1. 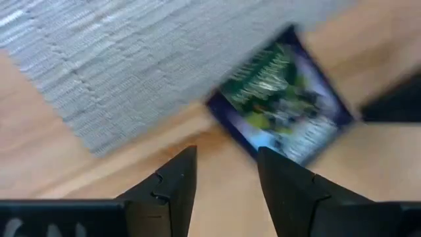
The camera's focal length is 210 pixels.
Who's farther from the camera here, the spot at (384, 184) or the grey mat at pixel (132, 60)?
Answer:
the spot at (384, 184)
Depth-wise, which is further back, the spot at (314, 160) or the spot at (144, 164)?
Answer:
the spot at (314, 160)
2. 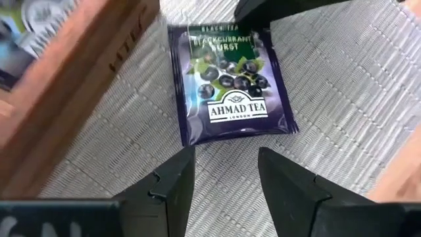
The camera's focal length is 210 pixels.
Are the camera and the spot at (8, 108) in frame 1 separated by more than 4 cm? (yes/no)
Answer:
yes
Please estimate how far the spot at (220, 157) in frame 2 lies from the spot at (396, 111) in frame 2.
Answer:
~12.9 cm
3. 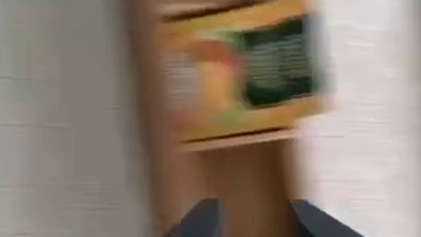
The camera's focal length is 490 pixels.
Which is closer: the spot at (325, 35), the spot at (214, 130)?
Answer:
the spot at (214, 130)
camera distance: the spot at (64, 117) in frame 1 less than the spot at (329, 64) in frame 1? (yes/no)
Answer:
yes
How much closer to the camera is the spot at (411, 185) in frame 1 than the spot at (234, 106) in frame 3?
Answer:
9.0 cm
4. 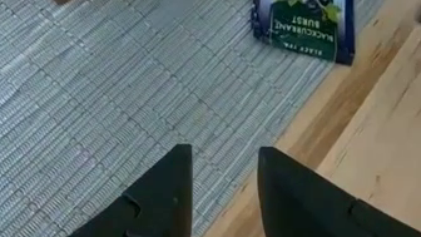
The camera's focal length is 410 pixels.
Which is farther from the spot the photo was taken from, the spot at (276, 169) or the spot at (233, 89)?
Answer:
the spot at (233, 89)
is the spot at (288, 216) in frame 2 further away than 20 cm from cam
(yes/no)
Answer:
no
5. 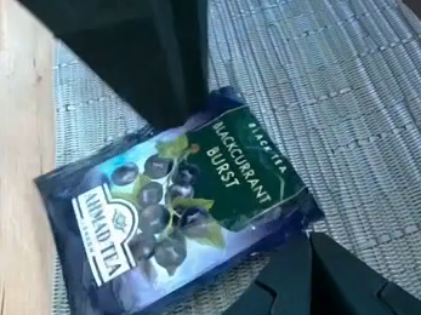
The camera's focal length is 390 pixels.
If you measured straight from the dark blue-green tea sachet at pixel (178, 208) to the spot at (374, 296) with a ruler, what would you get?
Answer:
~6.6 cm
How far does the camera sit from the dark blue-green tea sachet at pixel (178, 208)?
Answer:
~11.8 cm
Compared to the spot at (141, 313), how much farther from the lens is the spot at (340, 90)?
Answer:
~2.1 cm
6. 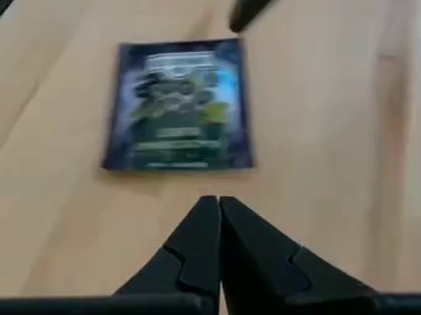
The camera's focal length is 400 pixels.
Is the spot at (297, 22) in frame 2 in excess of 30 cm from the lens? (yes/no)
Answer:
no
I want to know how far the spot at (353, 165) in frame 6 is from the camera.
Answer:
~17.2 cm
